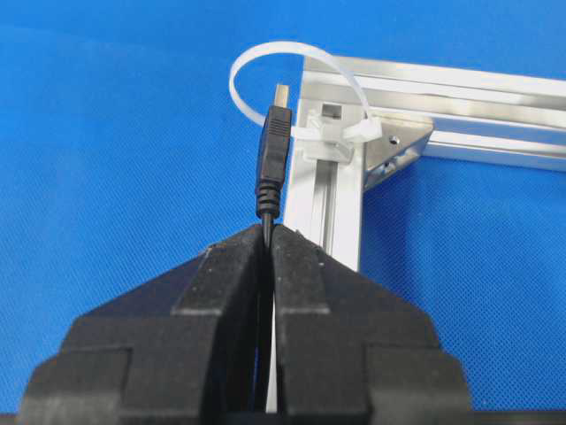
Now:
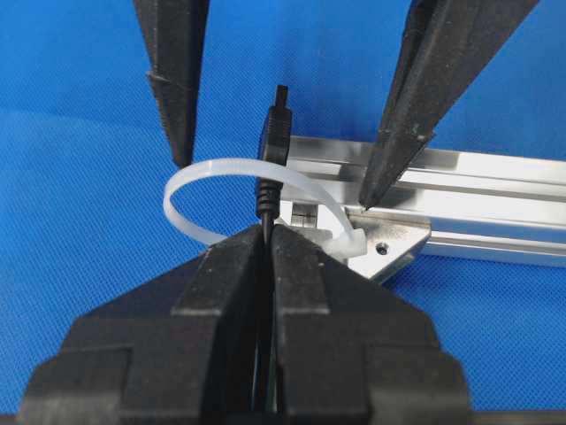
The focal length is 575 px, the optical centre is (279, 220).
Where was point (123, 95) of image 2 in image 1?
[176, 25]
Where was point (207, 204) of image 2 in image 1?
hidden
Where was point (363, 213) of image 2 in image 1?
[380, 113]
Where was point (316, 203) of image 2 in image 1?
[341, 103]
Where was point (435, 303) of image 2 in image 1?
[437, 195]
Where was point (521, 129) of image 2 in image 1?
[518, 63]
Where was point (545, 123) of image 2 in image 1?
[540, 59]
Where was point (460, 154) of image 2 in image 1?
[462, 70]
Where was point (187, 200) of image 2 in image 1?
[230, 109]
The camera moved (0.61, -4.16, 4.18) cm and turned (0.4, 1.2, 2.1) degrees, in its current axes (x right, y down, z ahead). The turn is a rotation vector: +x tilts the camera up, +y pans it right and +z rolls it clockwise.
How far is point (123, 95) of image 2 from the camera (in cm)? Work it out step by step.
Match in image 1: (176, 25)
Lens distortion: small
Without the rotation = (176, 25) rotated by (-0.4, -1.2, -2.1) degrees = (157, 33)
Shift in y = 33 − 95 = -62 px
Pixels from centre = 33 − 220 = -187 px
Depth = (focal length × move down − pixels from centre × move ahead) / shift = (575 × (-4.16) − (-187) × 4.18) / (-62) = (-2392 − (-781.66)) / (-62) = -1610.34 / (-62) = 26.0 cm
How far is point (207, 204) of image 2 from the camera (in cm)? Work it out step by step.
Match in image 1: hidden, so can't triangulate
Depth ≈ 22.9 cm
